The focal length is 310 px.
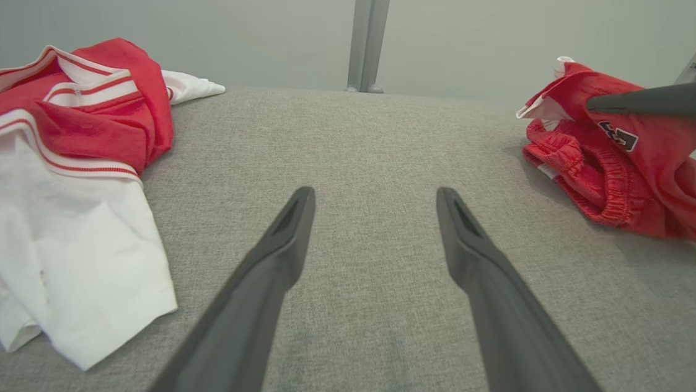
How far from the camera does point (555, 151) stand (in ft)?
0.780

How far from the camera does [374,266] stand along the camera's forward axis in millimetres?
188

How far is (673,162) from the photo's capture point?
188mm

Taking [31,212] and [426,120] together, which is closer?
[31,212]

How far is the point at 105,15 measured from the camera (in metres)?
0.543

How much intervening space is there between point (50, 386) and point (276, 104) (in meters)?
0.277

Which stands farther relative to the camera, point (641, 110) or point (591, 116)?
point (591, 116)

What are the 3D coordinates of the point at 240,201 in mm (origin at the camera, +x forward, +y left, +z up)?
(215, 74, -4)

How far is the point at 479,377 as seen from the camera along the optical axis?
0.152 metres

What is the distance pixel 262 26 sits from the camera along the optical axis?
59.3 cm

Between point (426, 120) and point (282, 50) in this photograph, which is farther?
point (282, 50)

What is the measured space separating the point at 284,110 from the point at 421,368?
266 millimetres

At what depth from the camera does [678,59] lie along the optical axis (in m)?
0.769

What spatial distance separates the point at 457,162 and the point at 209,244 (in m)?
0.215

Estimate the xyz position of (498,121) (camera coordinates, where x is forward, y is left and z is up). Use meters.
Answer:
(0.364, -0.190, 0.093)

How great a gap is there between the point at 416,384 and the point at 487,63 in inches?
30.63

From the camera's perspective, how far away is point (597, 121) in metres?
0.222
